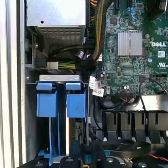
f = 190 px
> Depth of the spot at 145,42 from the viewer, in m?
0.35 m.
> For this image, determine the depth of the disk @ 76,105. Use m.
0.21 m.
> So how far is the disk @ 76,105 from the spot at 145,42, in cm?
21 cm.
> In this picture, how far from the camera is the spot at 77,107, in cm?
21 cm.
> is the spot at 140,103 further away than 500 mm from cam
No.
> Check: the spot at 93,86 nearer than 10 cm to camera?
No.
